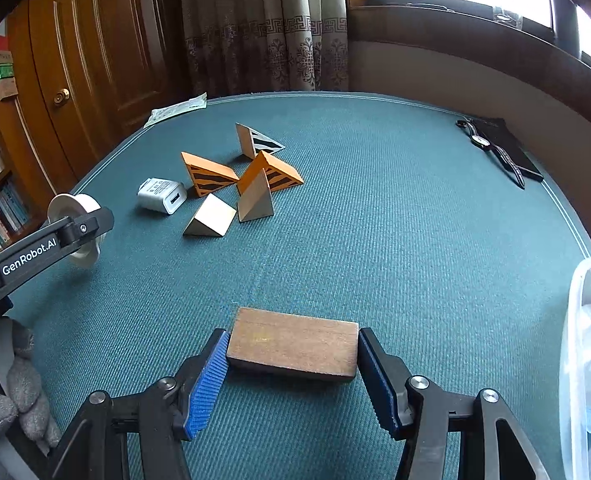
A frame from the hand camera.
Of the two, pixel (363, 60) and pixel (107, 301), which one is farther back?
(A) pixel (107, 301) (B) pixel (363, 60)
B
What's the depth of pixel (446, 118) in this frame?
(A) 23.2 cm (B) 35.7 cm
B
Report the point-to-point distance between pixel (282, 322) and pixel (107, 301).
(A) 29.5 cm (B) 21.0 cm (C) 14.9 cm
C
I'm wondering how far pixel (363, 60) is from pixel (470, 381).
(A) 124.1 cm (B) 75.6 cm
B
